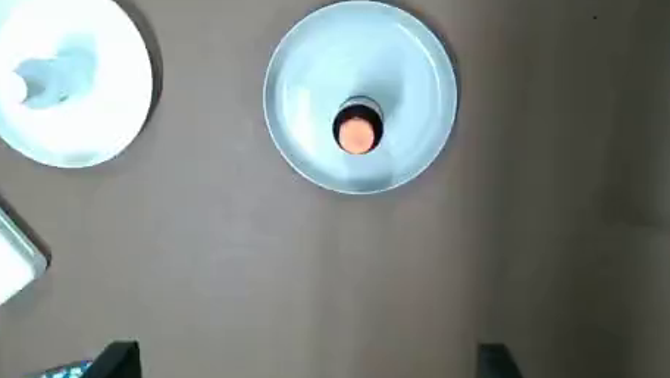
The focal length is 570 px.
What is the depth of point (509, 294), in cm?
60.3
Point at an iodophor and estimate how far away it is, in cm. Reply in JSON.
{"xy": [359, 127], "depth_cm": 46.7}
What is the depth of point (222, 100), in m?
0.57
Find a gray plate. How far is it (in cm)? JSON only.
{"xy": [415, 50], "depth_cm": 54.6}
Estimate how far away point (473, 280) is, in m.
0.60
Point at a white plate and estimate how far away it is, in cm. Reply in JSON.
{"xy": [106, 19], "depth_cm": 54.3}
